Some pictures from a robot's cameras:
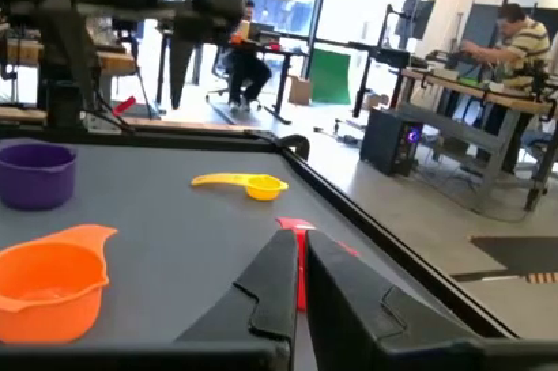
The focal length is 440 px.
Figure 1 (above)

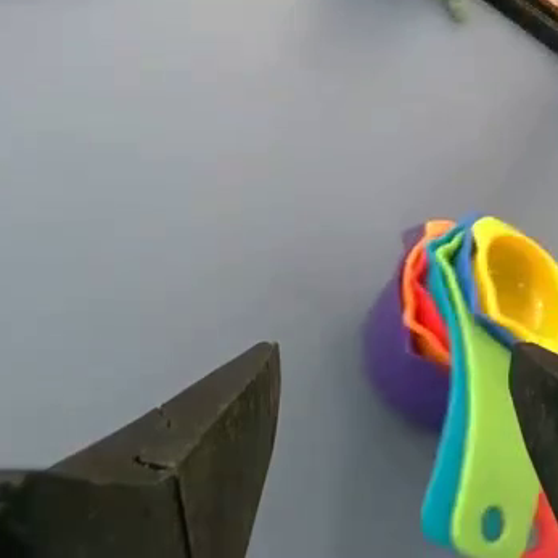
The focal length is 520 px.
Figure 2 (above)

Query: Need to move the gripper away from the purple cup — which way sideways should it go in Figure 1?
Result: Right.
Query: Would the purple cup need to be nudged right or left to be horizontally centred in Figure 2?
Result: Left.
